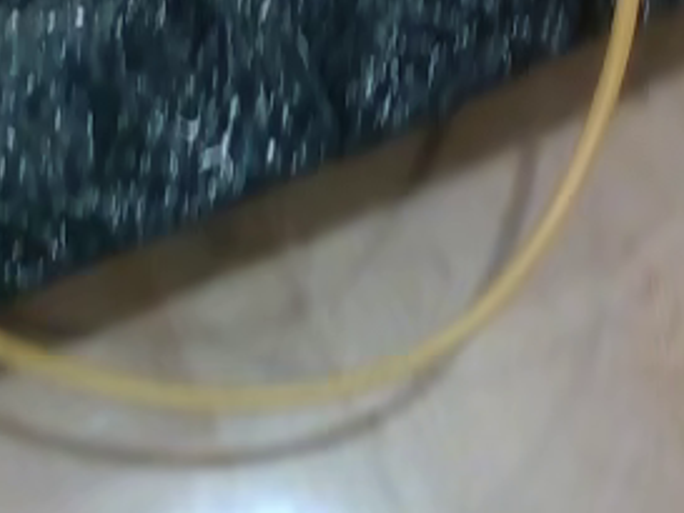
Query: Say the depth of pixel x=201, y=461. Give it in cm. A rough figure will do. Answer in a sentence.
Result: Seen from the camera, pixel x=201, y=461 lies at a depth of 40cm.
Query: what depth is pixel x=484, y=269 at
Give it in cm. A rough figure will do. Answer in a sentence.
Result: Pixel x=484, y=269 sits 43cm from the camera.
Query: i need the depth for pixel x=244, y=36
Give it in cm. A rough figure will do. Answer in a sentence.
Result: Pixel x=244, y=36 is at a depth of 42cm.
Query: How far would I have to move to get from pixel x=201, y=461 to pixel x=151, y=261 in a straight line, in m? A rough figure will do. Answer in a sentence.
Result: The direct distance between pixel x=201, y=461 and pixel x=151, y=261 works out to 0.06m.
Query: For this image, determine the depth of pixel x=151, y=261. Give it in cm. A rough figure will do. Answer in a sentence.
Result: From the lens, pixel x=151, y=261 is about 42cm away.
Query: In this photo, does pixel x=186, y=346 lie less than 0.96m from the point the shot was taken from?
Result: Yes.
